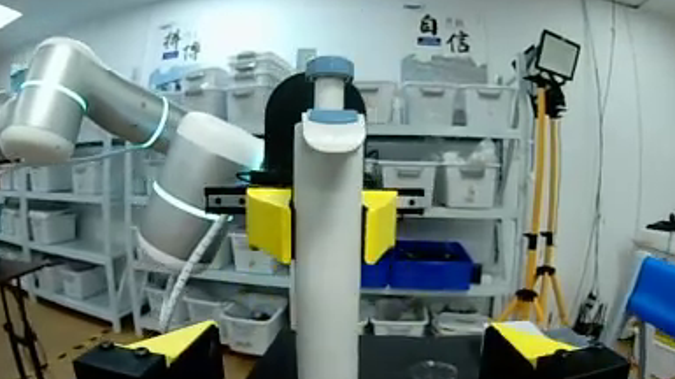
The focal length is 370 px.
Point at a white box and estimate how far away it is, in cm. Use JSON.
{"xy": [430, 102], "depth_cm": 187.2}
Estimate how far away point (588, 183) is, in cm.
227.1
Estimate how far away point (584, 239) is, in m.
2.288
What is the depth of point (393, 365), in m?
0.644
